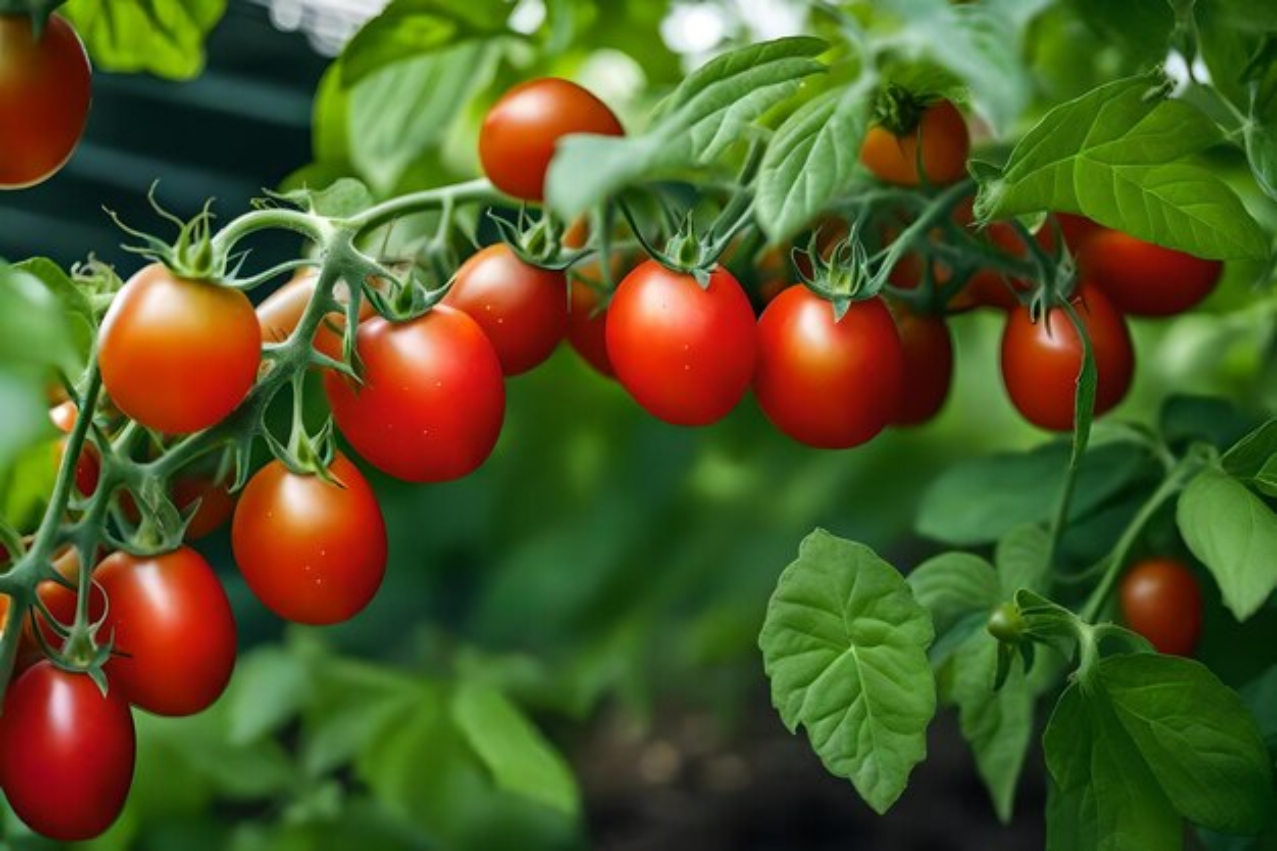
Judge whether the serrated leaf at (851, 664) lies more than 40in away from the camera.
no

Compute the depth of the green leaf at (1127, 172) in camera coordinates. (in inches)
18.8in

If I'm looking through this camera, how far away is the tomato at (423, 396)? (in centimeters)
48.4cm

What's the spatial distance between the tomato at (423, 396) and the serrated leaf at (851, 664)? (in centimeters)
9.8cm

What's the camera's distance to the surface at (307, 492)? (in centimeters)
48.7cm

